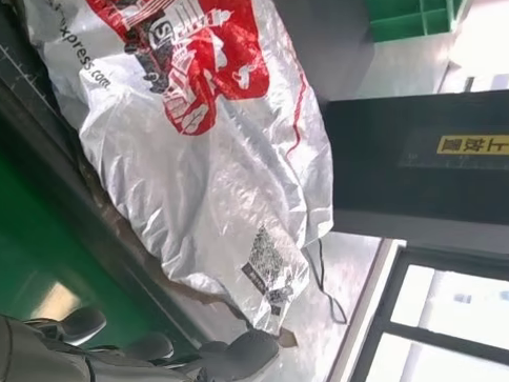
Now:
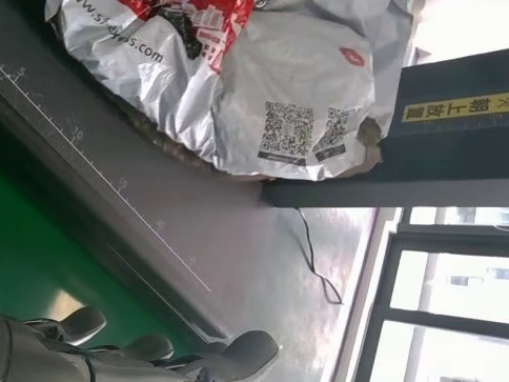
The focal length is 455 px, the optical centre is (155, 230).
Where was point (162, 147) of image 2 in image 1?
hidden
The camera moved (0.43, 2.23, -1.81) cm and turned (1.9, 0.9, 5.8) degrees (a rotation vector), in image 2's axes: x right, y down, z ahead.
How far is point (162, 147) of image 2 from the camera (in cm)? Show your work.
Match in image 1: hidden, so can't triangulate
Estimated depth ≈ 35.7 cm
